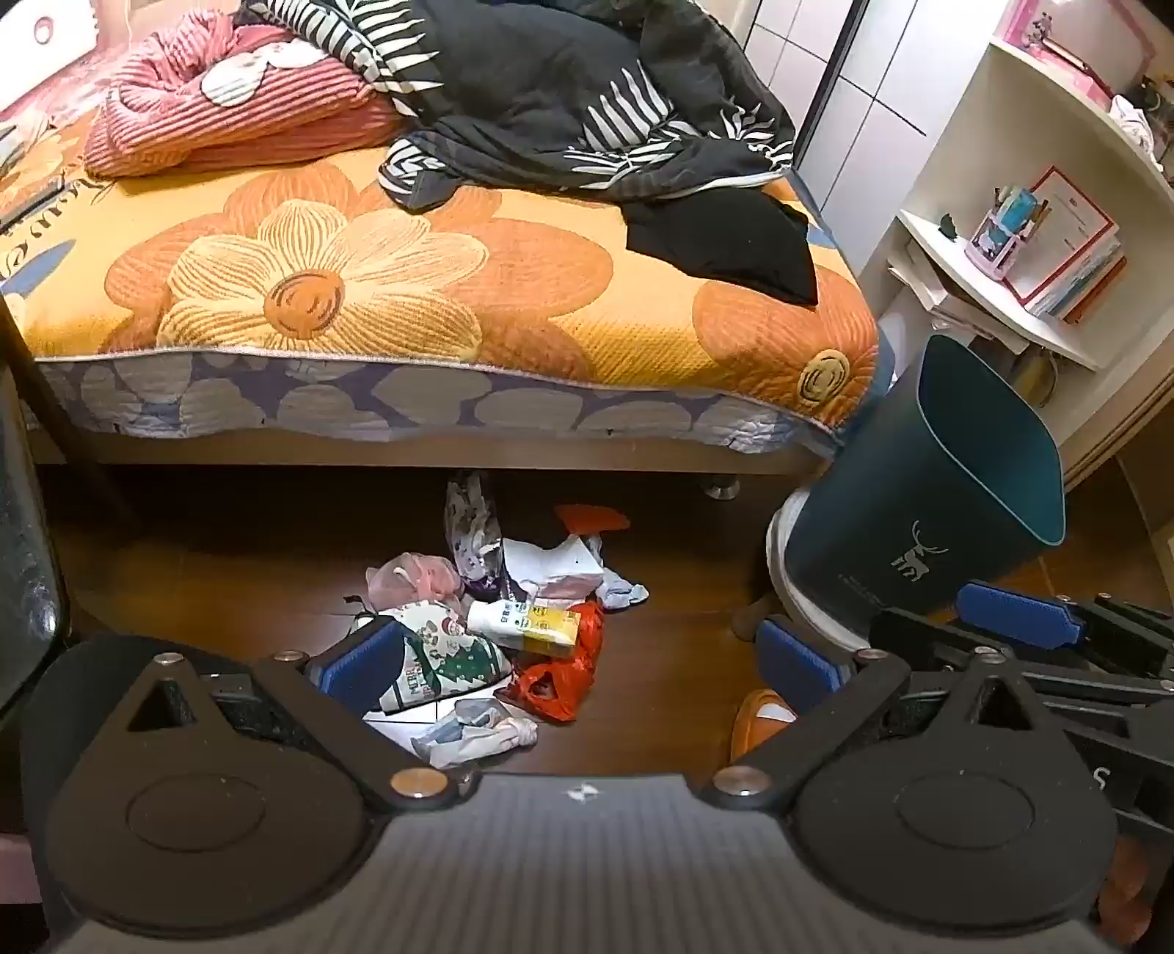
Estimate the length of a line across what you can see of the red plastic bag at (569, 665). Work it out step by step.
True span ≈ 14.4 cm
Opposite edges: (532, 711), (602, 627)
Span in pixels = √((602 − 532)² + (711 − 627)²) = 109 px
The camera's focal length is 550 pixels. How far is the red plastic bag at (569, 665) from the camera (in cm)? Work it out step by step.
Depth = focal length × true span ÷ span in pixels = 550 × 14.4 ÷ 109 = 72.7 cm
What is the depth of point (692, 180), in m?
0.58
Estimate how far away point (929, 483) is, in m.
0.43
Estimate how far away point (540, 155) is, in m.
0.58
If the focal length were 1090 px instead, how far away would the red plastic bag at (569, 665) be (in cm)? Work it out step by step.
Depth = focal length × true span ÷ span in pixels = 1090 × 14.4 ÷ 109 = 144.0 cm
